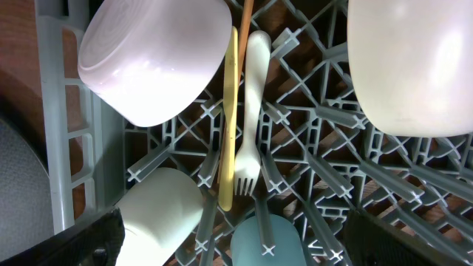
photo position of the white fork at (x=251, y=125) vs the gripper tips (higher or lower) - Higher.
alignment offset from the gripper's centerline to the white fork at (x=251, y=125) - 0.6 in right, 0.8 in down.
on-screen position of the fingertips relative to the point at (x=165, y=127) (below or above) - Below.
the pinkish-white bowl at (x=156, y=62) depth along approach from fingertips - 2.7 in.
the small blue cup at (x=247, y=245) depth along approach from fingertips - 3.5 in.
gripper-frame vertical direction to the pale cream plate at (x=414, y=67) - Up.
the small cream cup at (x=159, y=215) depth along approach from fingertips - 2.9 in.
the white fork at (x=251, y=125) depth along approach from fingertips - 5.7 in.
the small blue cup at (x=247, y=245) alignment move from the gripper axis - 0.5 in right, 4.7 in down.
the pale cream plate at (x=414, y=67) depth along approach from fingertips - 2.3 in.
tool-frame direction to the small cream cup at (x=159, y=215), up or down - Down.
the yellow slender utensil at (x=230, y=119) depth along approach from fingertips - 5.1 in.
